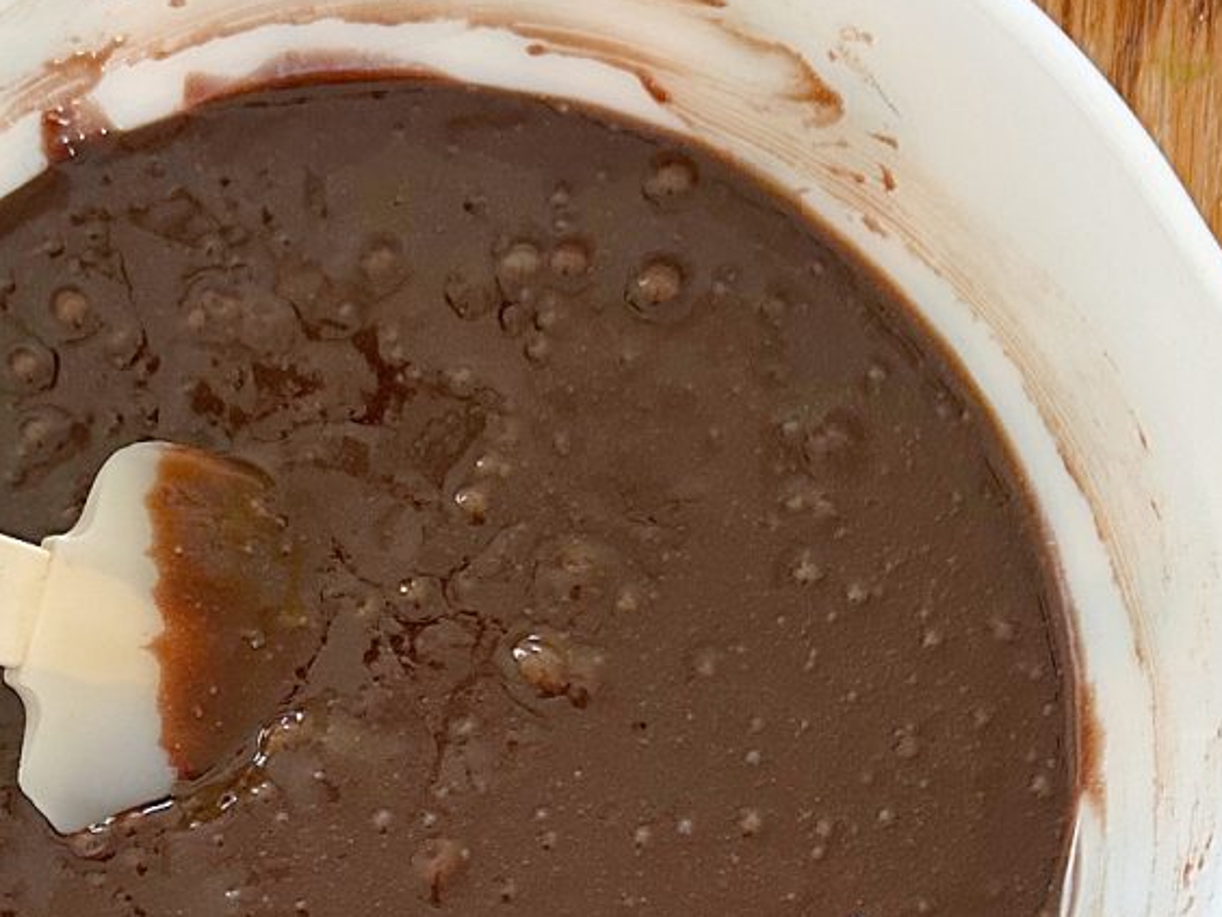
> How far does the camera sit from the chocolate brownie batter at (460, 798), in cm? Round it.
Its depth is about 44 centimeters.
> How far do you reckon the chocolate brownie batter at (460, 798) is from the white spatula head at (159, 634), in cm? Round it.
About 5 centimeters.
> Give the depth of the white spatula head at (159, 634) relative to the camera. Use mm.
436 millimeters from the camera.
